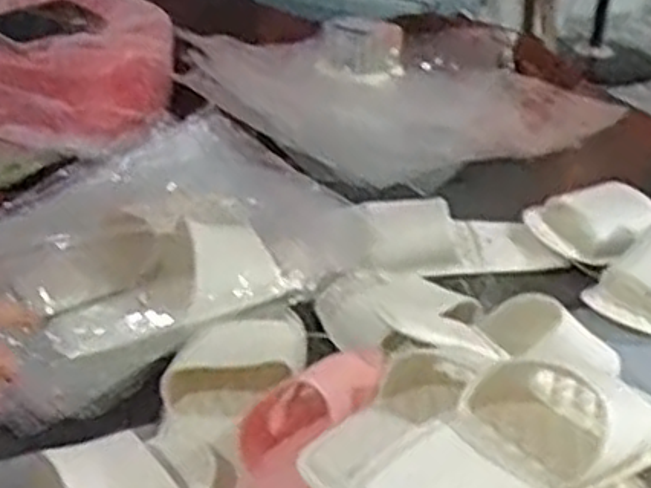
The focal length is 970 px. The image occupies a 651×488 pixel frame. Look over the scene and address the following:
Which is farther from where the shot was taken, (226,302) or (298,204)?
(298,204)

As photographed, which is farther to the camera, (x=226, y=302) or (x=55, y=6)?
(x=55, y=6)

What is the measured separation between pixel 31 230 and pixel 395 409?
453 millimetres

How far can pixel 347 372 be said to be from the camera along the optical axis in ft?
2.446

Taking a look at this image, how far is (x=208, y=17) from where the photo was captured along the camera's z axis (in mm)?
1722

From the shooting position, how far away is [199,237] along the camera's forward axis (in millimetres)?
887

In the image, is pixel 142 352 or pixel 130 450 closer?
pixel 130 450

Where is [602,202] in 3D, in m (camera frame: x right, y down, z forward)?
(0.288, -0.043, 1.043)

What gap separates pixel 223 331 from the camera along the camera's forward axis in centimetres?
82.5

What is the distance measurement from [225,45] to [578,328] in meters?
0.827

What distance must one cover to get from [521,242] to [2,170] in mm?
581

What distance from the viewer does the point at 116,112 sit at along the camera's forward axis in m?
1.136

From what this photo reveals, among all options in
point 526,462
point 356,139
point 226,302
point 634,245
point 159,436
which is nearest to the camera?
point 526,462

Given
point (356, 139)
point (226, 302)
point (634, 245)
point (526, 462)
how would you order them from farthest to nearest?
point (356, 139) > point (634, 245) > point (226, 302) > point (526, 462)

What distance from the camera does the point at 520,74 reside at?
1.415 meters

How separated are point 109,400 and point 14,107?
46.5 cm

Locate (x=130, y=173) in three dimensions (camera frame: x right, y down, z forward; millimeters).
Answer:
(-213, -77, 1053)

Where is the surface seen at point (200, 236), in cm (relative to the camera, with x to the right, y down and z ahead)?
(-11.4, -0.7, 88.8)

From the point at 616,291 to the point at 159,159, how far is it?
494 mm

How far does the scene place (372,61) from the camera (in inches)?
54.30

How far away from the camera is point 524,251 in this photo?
1.006m

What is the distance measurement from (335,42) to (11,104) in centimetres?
48.1

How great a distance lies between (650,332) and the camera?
36.72 inches
